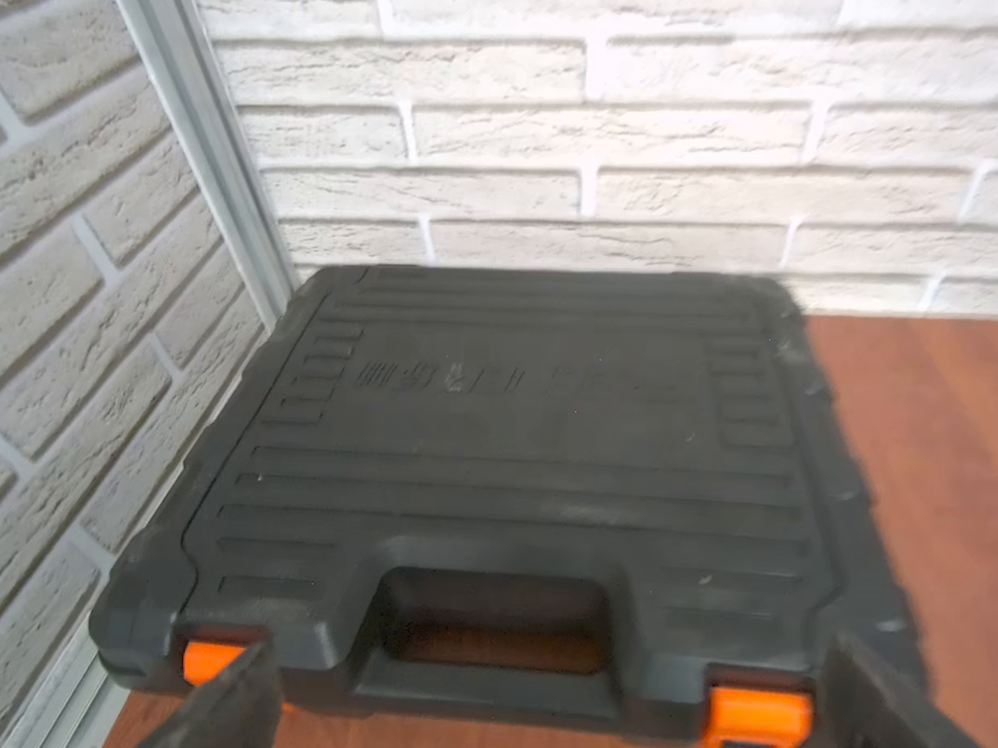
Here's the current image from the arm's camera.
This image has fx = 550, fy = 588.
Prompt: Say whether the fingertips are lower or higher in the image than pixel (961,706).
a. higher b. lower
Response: a. higher

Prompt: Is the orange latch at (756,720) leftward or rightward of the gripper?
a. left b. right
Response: b. right

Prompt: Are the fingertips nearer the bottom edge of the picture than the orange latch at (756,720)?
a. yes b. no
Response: b. no

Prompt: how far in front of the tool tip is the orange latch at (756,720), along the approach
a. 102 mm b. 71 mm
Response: b. 71 mm

